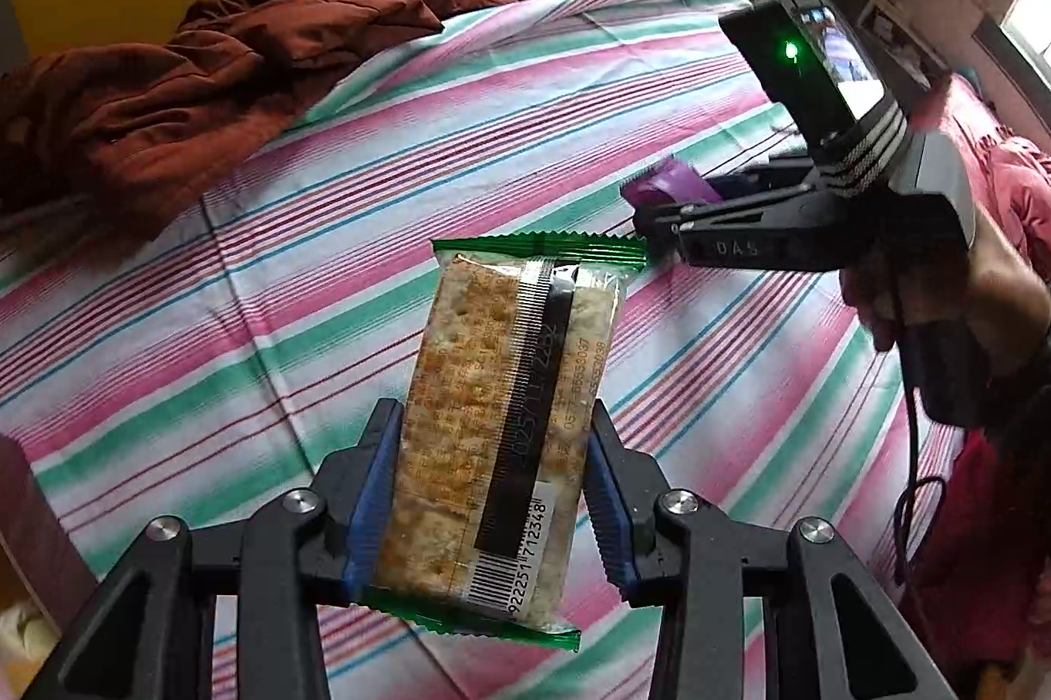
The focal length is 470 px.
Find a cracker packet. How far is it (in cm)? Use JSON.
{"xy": [474, 551], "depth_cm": 9.1}
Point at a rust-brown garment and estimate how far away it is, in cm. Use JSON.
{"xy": [140, 127], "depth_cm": 19.3}
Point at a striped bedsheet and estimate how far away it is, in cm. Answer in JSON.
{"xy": [187, 374], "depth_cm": 18.0}
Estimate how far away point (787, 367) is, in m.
0.232
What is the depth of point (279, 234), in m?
0.225
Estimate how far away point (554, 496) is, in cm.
9.6
